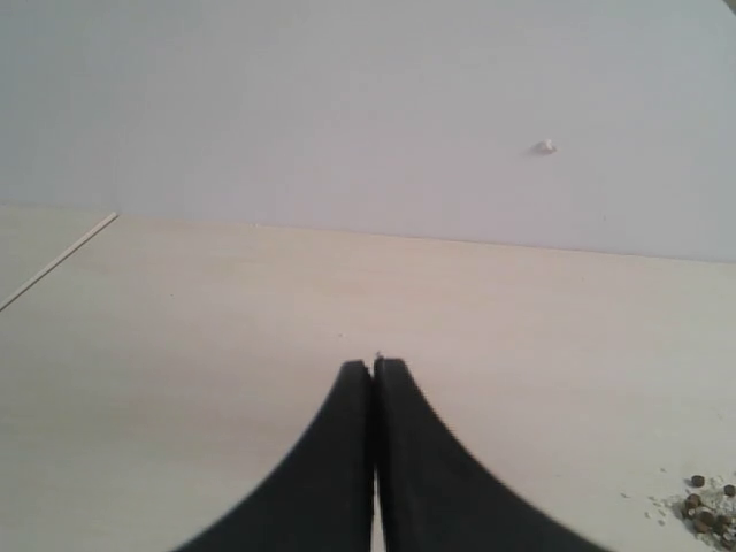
Query: Which of point (x=60, y=228) and point (x=705, y=35) is at the greater distance from the camera?
[A] point (x=60, y=228)
[B] point (x=705, y=35)
Result: [A] point (x=60, y=228)
Query: I need to know which is nearer the camera, point (x=90, y=438) or point (x=458, y=162).
[A] point (x=90, y=438)
[B] point (x=458, y=162)
Result: [A] point (x=90, y=438)
Query: How far is point (x=90, y=438) to point (x=705, y=35)?
[A] 2755 mm
[B] 1330 mm
[C] 642 mm
[D] 5707 mm
Result: [C] 642 mm
Query: Quick check: how far is point (x=60, y=105) from point (x=60, y=228)?
[A] 365 mm
[B] 143 mm
[C] 229 mm
Result: [B] 143 mm
Query: Can you tell how far point (x=60, y=105) is from the camera?
[A] 367 mm
[B] 1162 mm
[C] 653 mm
Result: [C] 653 mm
Query: how far apart point (x=73, y=100) and point (x=458, y=162)
[A] 444 mm
[B] 293 mm
[C] 193 mm
Result: [A] 444 mm
Query: How far is point (x=73, y=100) from where the picture was taken?
[A] 649 mm
[B] 300 mm
Result: [A] 649 mm
